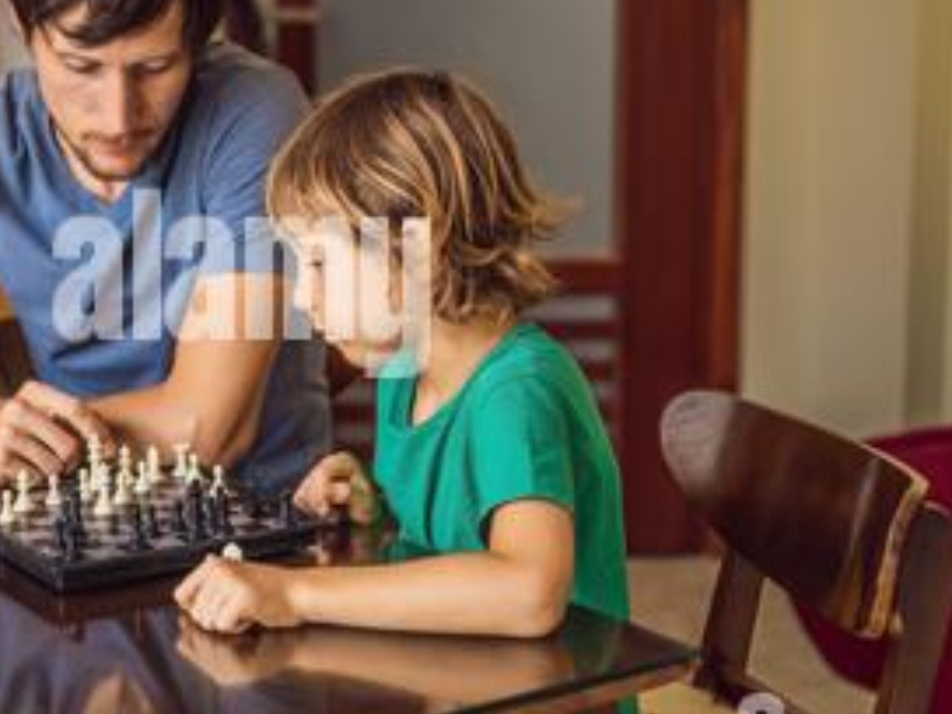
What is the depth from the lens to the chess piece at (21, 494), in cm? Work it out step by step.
Edge pixels: (22, 468), (24, 515)
Actual span across the view ≈ 3.6 cm
Span in the image = √((24 − 22)² + (515 − 468)²) = 47 px
Focal length ≈ 2280 px
Depth = focal length × actual span ÷ span in the image = 2280 × 3.6 ÷ 47 = 174.6 cm
